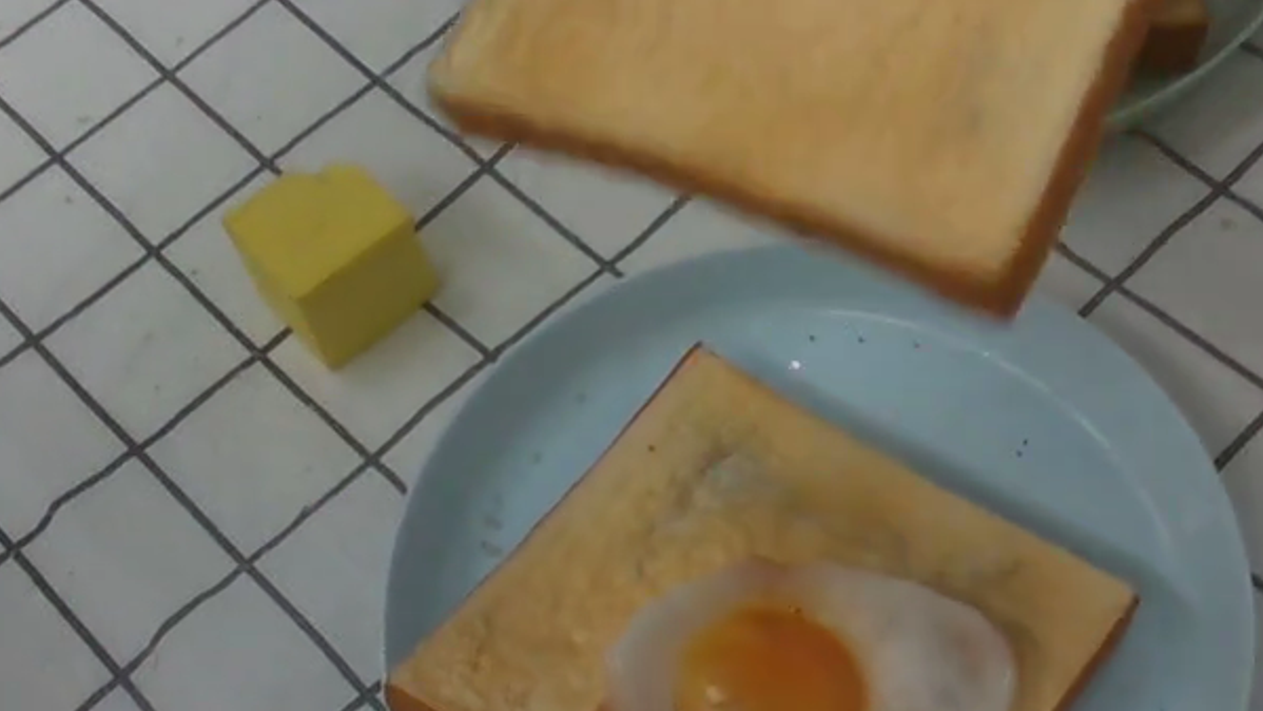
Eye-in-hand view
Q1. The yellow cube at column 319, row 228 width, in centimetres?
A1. about 4.0 cm

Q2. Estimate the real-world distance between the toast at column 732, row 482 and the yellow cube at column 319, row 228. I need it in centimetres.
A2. about 12.2 cm

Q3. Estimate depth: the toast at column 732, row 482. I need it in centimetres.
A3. about 43.0 cm

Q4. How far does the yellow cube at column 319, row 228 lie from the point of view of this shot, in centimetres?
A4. about 47.0 cm

